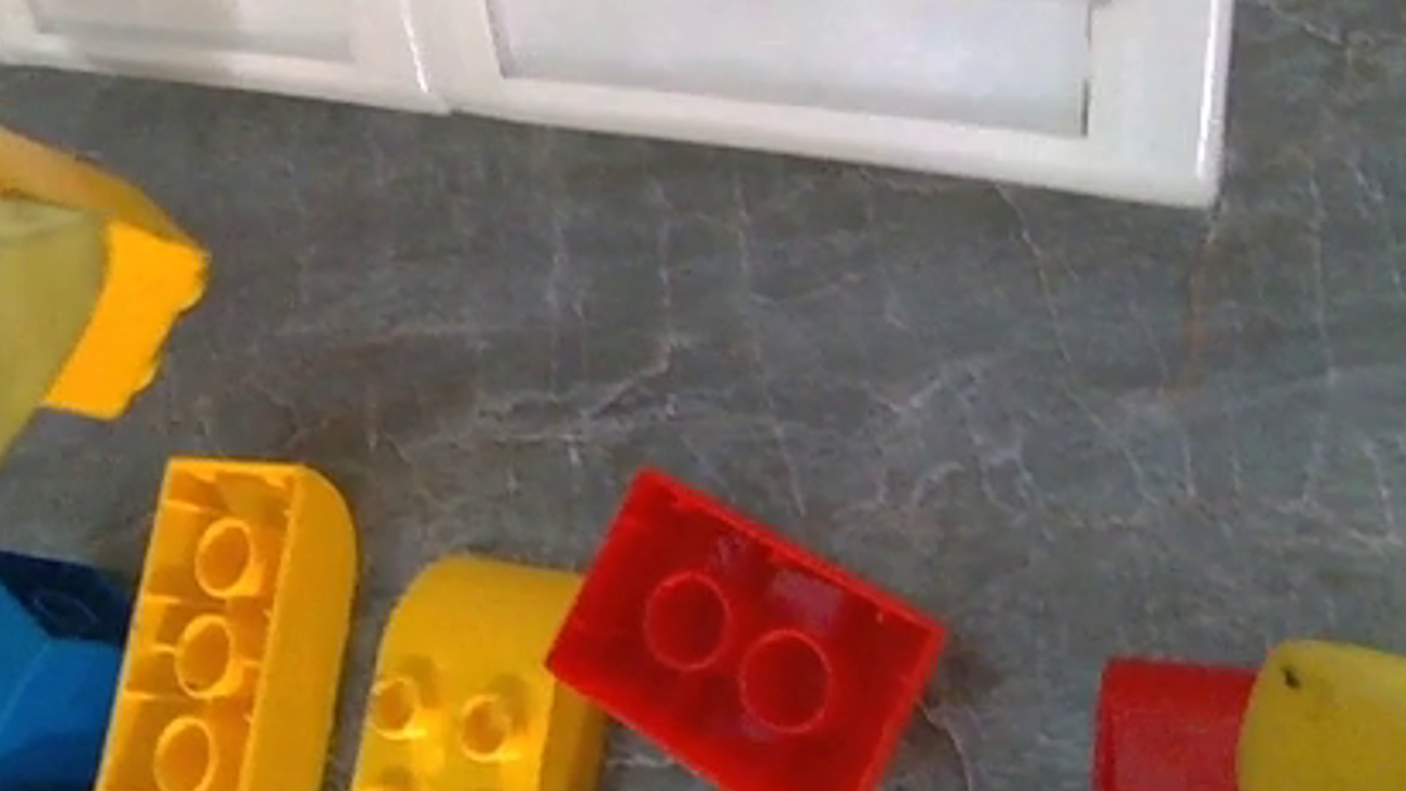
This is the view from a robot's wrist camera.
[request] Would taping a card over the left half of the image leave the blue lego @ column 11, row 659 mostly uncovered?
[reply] no
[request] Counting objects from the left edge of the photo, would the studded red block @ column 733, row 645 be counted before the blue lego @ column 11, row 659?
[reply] no
